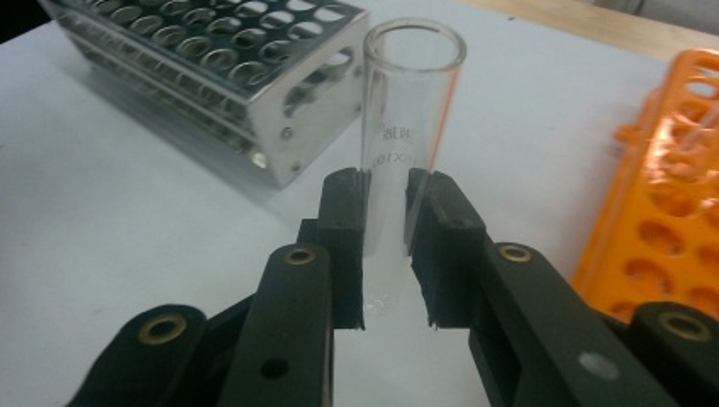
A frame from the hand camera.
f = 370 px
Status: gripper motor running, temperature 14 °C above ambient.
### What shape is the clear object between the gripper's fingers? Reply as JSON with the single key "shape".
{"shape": "cylindrical"}

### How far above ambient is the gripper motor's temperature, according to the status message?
14 °C

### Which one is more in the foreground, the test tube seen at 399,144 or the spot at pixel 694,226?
the test tube seen at 399,144

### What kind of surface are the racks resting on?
They are resting on a smooth, whitish tabletop.

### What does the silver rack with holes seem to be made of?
It seems to be made of metal.

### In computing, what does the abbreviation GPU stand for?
Graphics processing unit

